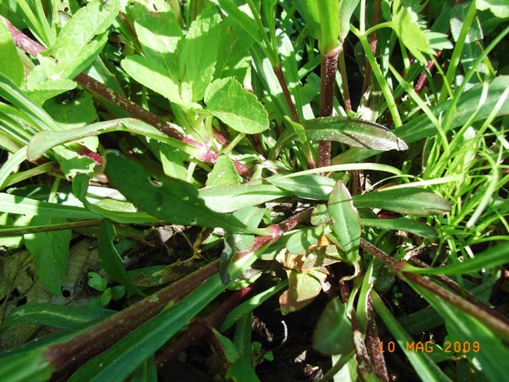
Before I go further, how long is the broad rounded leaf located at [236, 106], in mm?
That's around 30 mm.
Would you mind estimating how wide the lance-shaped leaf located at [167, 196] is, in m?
That'd be about 0.015 m.
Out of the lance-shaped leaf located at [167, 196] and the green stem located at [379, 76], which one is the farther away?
The green stem is the more distant one.
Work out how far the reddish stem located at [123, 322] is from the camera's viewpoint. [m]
It's 0.210 m away.
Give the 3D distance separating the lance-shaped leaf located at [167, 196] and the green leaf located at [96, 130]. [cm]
The distance is about 4.8 cm.
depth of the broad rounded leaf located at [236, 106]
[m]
I'd say 0.240 m.
